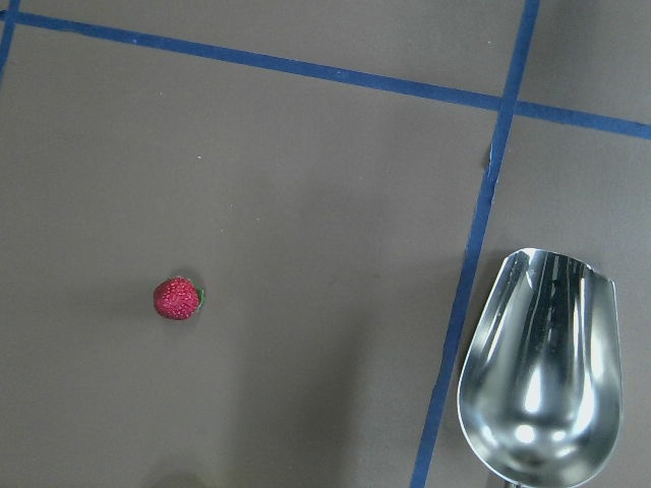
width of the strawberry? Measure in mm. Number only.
35
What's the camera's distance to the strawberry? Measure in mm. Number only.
337
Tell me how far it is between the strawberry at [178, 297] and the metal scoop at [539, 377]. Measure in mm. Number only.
253
